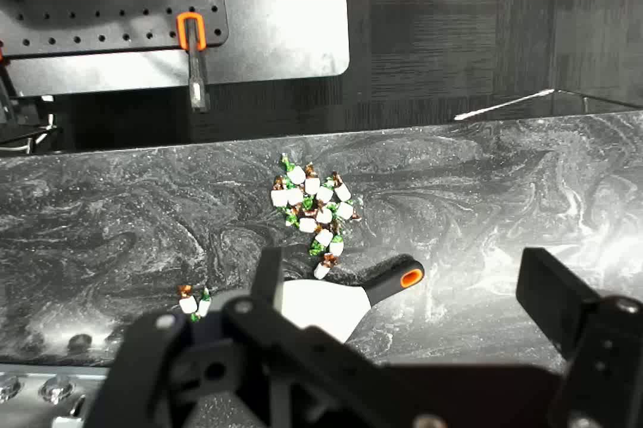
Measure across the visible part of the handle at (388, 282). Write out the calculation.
Physical size: about 9.4 cm
Opposite edges: (366, 294), (422, 266)
Size in pixels = sqrt((422 - 366)^2 + (294 - 266)^2) = 63 px
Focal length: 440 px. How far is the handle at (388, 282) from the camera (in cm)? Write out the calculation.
Distance = focal length * physical size / size in pixels = 440 * 9.4 / 63 = 65.7 cm
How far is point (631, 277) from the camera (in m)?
0.791
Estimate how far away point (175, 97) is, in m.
1.442
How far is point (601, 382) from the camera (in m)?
0.081
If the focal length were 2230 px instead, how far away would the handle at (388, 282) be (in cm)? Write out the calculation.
Distance = focal length * physical size / size in pixels = 2230 * 9.4 / 63 = 332.7 cm
